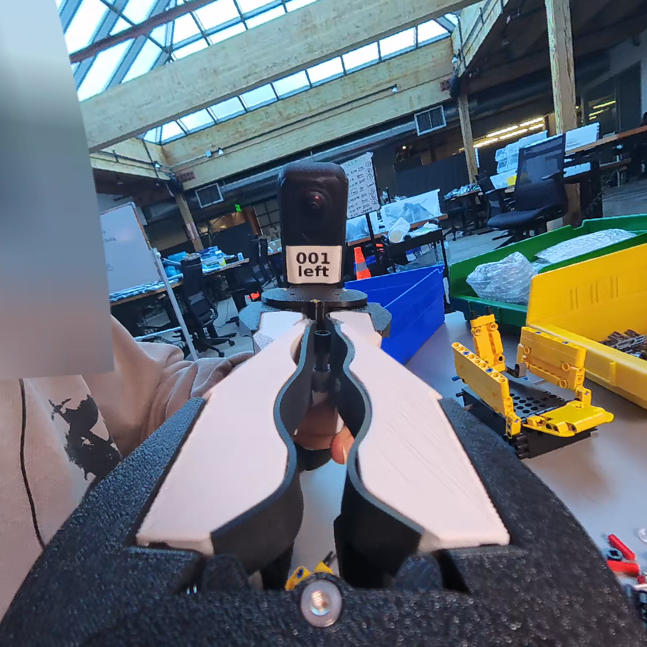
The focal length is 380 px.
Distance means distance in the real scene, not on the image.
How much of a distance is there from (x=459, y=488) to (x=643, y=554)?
0.227m

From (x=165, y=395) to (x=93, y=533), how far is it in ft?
1.178

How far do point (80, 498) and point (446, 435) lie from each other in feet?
0.933

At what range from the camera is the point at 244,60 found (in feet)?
16.104

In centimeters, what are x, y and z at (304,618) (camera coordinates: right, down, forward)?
(-0.2, 3.9, 4.7)

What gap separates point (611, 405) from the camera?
0.338 metres

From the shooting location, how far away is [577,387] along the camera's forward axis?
311mm

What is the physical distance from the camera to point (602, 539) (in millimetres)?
218

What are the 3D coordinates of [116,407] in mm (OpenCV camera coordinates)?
(-202, 85, 369)

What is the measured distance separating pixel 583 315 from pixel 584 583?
47.3 centimetres

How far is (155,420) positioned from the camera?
38.2 cm

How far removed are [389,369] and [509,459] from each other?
0.123 feet

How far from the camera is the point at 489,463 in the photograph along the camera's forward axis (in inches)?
2.92

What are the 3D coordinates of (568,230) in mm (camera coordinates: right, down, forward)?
(439, -159, 698)

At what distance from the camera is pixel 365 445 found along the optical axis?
79 mm

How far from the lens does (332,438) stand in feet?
0.829

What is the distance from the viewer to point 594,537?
220 mm
